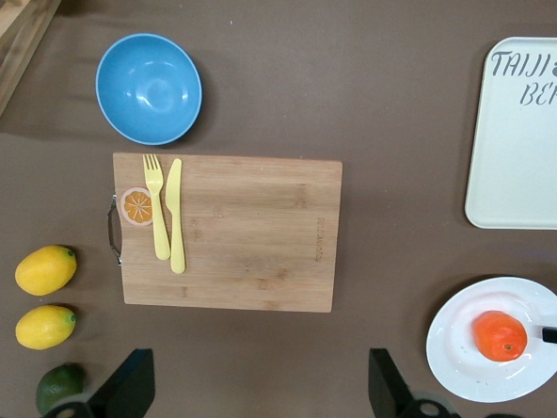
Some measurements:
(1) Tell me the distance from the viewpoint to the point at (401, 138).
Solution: 0.52 meters
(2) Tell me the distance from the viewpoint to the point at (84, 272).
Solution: 0.57 meters
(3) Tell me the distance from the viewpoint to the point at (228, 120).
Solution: 0.52 meters
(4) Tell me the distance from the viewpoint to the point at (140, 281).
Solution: 0.57 meters
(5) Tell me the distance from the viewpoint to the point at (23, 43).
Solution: 0.49 meters
